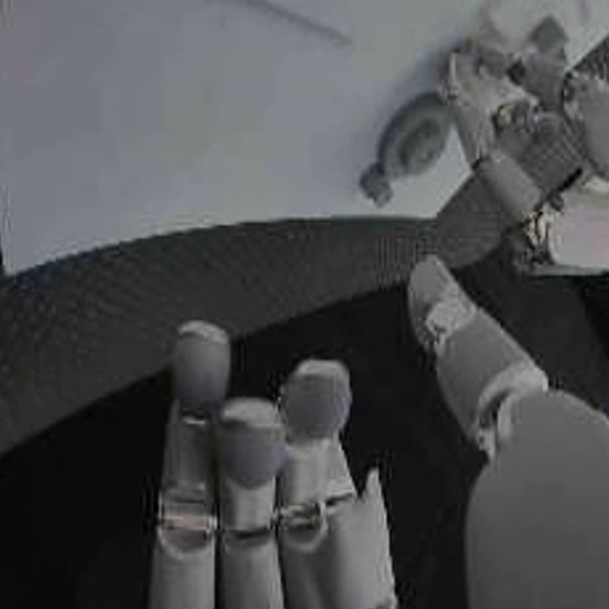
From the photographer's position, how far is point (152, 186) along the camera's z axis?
0.169 meters

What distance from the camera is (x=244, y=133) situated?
17.9 cm

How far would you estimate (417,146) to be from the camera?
23.9cm

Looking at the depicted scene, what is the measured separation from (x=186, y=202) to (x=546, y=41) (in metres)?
0.240

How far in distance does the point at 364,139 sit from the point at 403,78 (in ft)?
0.136

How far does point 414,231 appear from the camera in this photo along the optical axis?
0.413 metres

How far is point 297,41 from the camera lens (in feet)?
0.497

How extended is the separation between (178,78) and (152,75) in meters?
0.011

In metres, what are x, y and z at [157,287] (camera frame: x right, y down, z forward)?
(-0.096, -0.012, 0.231)

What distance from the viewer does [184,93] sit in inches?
5.67

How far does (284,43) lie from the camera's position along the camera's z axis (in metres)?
0.150

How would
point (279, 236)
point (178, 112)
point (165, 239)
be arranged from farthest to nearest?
1. point (279, 236)
2. point (165, 239)
3. point (178, 112)

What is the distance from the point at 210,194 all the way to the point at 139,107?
0.066 m

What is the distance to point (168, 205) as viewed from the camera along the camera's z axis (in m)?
0.184

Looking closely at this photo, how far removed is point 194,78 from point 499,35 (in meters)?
0.185

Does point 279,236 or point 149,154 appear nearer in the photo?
point 149,154

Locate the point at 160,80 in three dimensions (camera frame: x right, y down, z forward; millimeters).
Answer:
(-59, -71, 133)

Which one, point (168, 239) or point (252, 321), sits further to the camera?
point (252, 321)

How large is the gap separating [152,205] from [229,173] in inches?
1.64

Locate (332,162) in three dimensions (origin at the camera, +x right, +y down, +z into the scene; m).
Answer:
(0.016, -0.075, 0.234)

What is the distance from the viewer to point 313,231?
0.963 ft

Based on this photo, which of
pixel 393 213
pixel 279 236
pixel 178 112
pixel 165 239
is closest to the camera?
pixel 178 112
